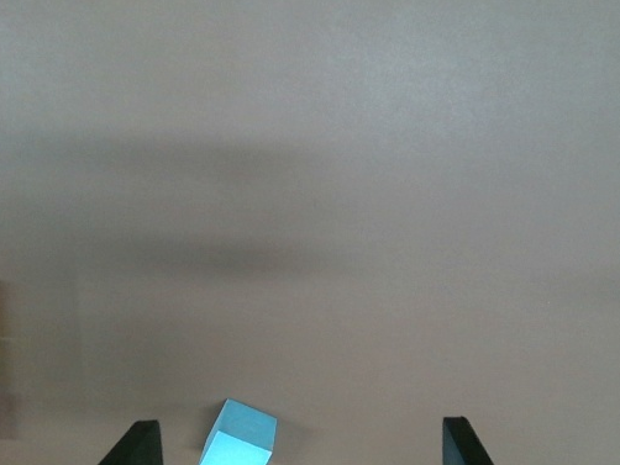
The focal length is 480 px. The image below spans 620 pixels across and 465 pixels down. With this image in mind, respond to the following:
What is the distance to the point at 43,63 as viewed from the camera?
452 mm

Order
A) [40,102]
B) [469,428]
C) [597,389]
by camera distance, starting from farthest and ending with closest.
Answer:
1. [597,389]
2. [40,102]
3. [469,428]

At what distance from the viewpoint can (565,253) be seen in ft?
1.573

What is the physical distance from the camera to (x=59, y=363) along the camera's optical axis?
0.526 meters

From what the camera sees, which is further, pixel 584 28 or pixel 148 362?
pixel 148 362

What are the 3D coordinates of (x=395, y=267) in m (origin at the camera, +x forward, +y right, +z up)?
(0.488, 0.089, -0.036)

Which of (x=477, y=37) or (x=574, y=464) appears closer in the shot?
(x=477, y=37)

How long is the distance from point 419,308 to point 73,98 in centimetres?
39.6

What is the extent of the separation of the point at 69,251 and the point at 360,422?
361 millimetres

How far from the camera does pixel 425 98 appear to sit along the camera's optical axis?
448 millimetres

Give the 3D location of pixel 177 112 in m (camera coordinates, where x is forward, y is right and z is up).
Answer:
(0.459, -0.124, 0.112)

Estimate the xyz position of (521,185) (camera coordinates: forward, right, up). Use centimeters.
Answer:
(46.5, 21.0, 4.7)

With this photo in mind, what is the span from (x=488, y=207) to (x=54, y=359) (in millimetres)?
487

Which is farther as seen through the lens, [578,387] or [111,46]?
[578,387]

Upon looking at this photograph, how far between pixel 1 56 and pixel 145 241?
0.207 meters

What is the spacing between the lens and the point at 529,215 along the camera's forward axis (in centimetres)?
47.1

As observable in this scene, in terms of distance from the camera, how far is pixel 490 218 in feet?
1.553

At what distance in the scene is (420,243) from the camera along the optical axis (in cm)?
48.1

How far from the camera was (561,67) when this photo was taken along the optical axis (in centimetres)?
43.8

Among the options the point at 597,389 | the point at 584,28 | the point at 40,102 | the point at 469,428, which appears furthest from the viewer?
the point at 597,389

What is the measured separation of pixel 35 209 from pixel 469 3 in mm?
458

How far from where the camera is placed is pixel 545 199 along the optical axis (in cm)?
46.7

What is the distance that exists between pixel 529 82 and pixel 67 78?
429 millimetres
